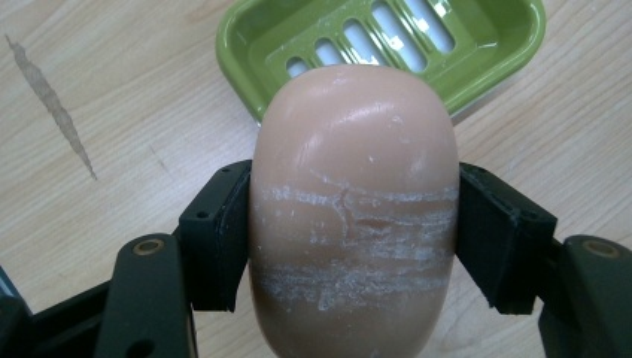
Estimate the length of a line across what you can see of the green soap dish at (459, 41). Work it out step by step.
Actual size ≈ 13.5 cm
Edge pixels: (218, 60), (528, 60)
Apparent size = 528 - 218 = 310 px
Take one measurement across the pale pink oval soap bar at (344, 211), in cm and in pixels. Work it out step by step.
Actual size ≈ 4.9 cm
Edge pixels: (251, 211), (456, 211)
Apparent size = 456 - 251 = 205 px
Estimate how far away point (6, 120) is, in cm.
17.8
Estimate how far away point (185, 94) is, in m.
0.175
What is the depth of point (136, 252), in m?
0.066
